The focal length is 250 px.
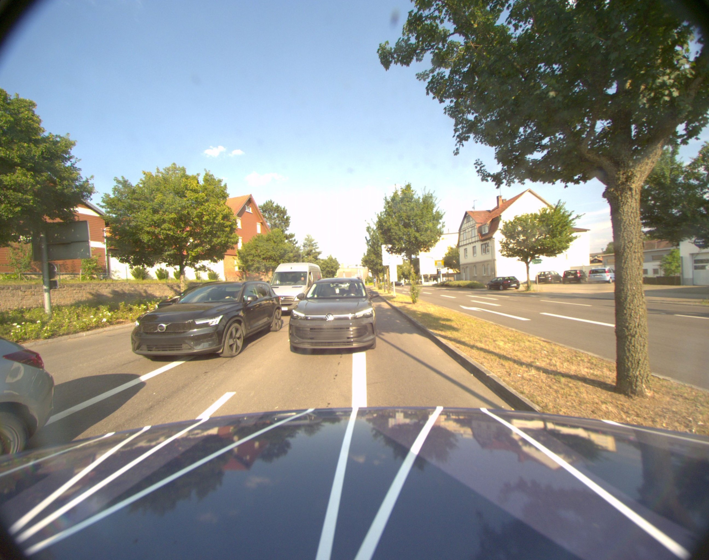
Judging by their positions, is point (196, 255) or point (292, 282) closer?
point (292, 282)

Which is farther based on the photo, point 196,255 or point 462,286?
point 462,286

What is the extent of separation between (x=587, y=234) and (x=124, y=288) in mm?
95267

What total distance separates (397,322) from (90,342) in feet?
32.5

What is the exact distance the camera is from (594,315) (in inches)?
381

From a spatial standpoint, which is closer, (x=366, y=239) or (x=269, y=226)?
(x=366, y=239)

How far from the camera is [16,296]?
1395 cm

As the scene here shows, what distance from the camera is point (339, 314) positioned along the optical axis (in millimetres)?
4974

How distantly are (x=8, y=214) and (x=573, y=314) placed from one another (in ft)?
61.3

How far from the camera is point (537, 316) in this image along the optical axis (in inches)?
388

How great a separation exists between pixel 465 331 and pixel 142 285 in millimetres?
24196

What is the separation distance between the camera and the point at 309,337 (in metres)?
4.69

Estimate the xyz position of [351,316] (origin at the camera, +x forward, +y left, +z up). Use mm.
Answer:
(4910, 80, -670)

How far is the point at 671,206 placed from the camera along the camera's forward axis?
37.5 ft

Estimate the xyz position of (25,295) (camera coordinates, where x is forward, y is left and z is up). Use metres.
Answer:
(14.28, 18.95, -0.76)

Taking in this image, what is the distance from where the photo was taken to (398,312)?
37.2ft

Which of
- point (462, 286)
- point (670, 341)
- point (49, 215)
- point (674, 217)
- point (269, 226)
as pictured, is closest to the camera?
point (670, 341)

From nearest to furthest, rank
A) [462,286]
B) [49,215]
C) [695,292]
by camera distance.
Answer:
1. [49,215]
2. [695,292]
3. [462,286]

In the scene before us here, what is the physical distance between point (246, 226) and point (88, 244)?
92.1 feet

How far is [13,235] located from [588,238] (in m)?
95.6

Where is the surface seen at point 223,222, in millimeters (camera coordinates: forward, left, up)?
(15526, 8250, 3731)

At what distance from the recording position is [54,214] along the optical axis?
8557mm

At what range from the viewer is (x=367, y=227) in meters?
24.6
